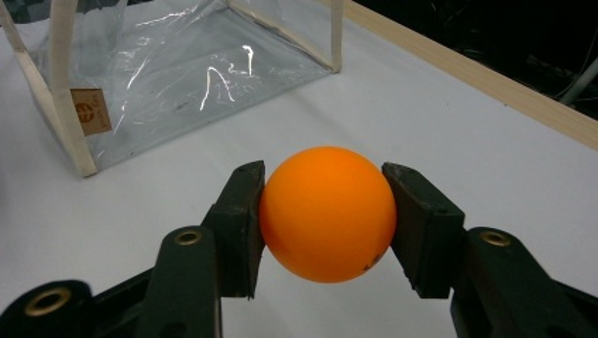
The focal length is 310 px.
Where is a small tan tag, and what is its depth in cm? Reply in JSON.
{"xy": [88, 97], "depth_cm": 19.9}
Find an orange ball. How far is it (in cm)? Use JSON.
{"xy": [326, 203], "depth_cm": 7.2}
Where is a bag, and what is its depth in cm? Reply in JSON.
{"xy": [141, 68], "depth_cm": 30.7}
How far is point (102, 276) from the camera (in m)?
0.168
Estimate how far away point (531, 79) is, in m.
1.473
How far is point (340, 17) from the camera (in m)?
0.284
